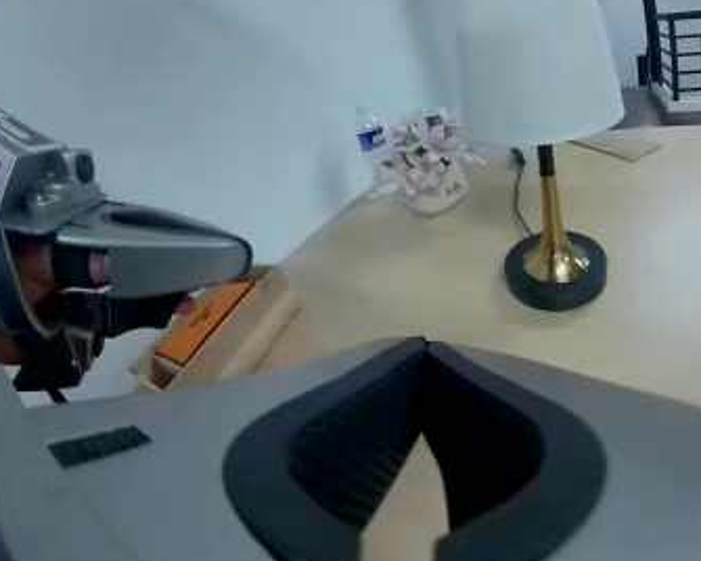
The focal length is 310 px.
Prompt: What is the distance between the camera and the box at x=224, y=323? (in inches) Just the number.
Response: 16.2

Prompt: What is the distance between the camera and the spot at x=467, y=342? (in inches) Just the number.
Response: 13.7

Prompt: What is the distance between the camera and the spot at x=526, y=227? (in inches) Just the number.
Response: 16.8

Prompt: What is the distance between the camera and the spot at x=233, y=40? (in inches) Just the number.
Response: 19.3

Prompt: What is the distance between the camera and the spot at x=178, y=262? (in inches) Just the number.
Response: 6.0

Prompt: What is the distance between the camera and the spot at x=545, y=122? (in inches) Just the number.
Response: 7.0

